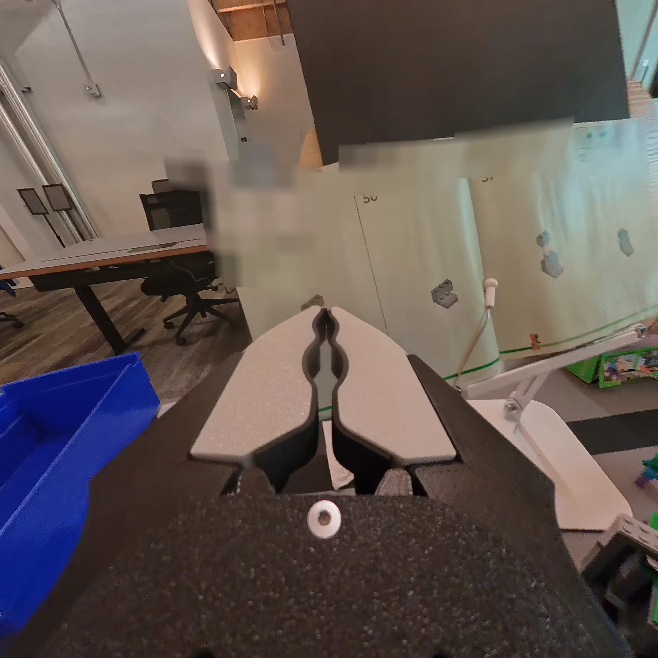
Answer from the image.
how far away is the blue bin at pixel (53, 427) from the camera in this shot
0.458 m
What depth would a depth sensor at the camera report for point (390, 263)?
0.199 m
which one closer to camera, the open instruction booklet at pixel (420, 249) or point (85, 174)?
The open instruction booklet at pixel (420, 249)
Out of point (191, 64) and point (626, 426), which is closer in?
Point (626, 426)
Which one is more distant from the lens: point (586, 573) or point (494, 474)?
Point (586, 573)
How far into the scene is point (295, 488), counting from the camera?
0.336 m
